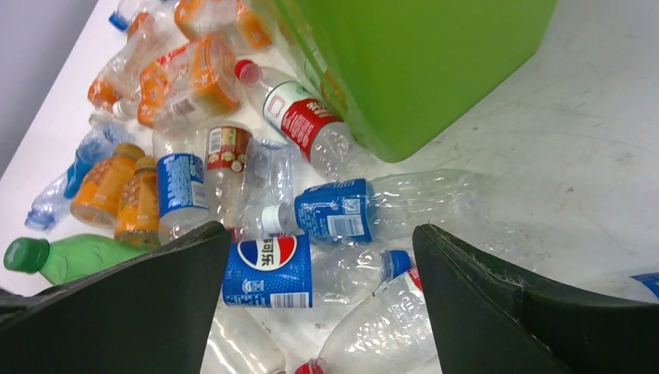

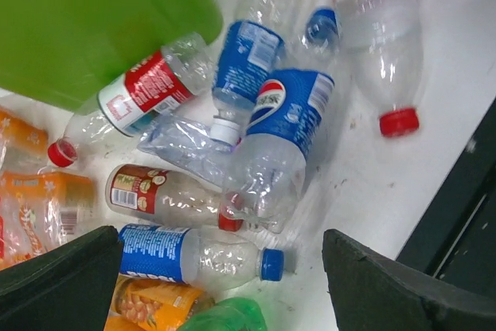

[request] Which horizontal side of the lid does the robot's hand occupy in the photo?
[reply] left
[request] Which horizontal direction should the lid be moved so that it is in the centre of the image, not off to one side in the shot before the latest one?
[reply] right
